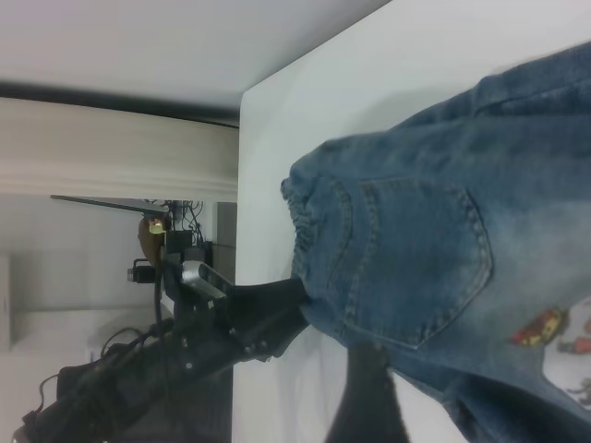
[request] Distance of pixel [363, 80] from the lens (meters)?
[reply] ~0.519 m.
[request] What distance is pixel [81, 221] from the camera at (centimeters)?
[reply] ~294.4 cm.
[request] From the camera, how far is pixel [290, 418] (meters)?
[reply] ~0.687 m.
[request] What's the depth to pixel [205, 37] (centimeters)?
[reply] ~63.3 cm.
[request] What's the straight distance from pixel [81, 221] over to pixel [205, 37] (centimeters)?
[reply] ~252.1 cm.
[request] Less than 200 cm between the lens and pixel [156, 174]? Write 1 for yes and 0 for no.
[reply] 1
